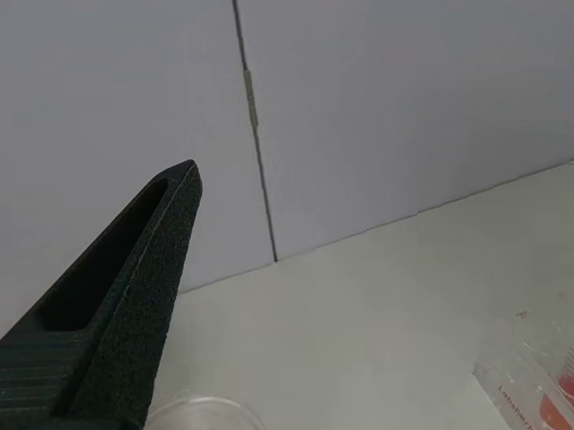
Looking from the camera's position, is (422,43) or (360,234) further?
(360,234)

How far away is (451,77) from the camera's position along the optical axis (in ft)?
1.381

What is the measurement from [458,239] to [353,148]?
0.476ft

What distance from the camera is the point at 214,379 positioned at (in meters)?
0.411

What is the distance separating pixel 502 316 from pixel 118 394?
0.396 metres

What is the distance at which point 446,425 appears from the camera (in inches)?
14.21

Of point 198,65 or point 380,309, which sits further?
point 380,309

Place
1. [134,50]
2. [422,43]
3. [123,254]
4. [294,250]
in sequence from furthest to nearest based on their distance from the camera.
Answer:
[294,250]
[422,43]
[134,50]
[123,254]

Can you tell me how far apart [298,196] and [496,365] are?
0.210 meters

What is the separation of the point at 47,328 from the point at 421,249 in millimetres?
433

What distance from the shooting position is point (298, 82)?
1.236ft

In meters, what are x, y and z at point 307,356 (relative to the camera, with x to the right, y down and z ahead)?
(0.018, 0.113, 0.417)

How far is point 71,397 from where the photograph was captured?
0.232 feet

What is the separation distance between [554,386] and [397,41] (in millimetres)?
269

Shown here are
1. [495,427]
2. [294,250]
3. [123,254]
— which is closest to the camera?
[123,254]

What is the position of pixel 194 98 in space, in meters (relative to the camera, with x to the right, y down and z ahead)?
(-0.062, -0.080, 0.359)

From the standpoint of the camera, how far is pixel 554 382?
0.312m

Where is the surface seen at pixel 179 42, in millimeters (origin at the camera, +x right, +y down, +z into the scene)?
(-67, -110, 331)

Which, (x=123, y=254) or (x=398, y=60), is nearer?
(x=123, y=254)

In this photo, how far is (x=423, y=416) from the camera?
36.7 centimetres

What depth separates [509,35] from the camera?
0.412 metres

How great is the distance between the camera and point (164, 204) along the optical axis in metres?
0.106

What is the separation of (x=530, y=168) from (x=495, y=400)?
0.283 metres
